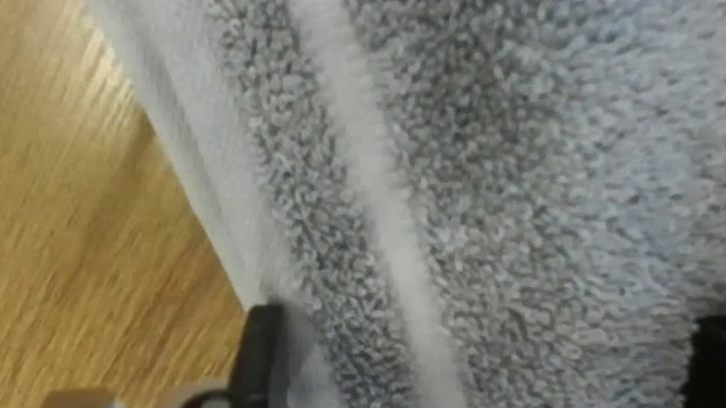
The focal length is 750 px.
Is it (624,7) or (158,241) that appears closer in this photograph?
(624,7)

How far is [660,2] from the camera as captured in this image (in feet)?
0.449

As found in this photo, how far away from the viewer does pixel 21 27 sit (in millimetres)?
168

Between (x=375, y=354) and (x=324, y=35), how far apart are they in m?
0.068

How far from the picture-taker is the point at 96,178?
6.83 inches

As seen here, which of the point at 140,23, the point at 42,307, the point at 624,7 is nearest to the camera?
the point at 624,7

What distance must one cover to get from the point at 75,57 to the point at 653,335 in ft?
0.448

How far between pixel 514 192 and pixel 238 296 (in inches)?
2.69

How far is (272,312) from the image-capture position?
0.151 meters

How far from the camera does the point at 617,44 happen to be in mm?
138

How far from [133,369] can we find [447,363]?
8.0 centimetres

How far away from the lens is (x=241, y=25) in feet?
0.497

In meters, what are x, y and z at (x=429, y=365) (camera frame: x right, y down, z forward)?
(0.014, 0.036, 0.162)

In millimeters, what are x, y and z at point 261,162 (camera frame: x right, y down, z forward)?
(-21, -9, 158)

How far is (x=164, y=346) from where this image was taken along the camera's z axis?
0.181 meters

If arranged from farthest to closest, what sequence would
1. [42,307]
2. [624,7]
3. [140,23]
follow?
[42,307] > [140,23] > [624,7]

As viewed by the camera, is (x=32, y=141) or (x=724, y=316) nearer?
(x=724, y=316)

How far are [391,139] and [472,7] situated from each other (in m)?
0.030

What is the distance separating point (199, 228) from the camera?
172mm

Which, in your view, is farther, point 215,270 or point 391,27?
point 215,270

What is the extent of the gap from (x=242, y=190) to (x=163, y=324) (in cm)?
4.3

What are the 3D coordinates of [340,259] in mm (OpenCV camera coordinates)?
(-5, 12, 158)

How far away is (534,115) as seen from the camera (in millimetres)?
143
